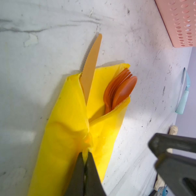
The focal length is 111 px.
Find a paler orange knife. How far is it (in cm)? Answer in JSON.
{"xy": [91, 64], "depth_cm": 10.9}
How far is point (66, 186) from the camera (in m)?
0.084
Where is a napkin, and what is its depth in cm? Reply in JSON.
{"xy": [67, 135], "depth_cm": 8.8}
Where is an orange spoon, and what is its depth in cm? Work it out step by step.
Position in the image: (124, 90)
Edge pixels: (112, 103), (136, 76)
Span in pixels = √((136 − 112)² + (103 − 76)²) = 36 px
True span ≈ 4.5 cm
Depth = focal length × true span ÷ span in pixels = 111 × 4.5 ÷ 36 = 13.9 cm
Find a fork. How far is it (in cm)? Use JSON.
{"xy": [115, 85], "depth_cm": 13.1}
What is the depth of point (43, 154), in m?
0.086
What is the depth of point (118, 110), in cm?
13.0
